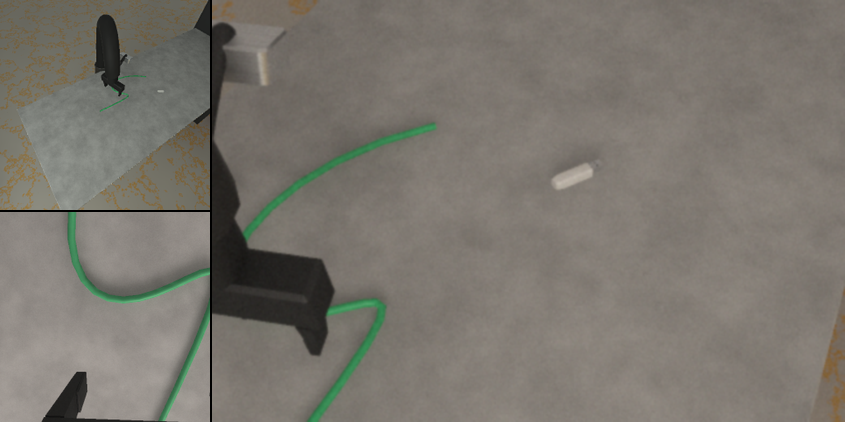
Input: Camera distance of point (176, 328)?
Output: 21.2 cm
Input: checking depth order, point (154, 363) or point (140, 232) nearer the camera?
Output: point (140, 232)
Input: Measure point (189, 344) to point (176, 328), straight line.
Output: 2.1 cm
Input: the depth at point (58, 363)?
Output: 23.9 cm
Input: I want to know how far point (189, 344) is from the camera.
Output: 21.4 cm
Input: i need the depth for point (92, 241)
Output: 20.1 cm
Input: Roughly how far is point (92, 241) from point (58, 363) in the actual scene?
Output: 12.6 cm
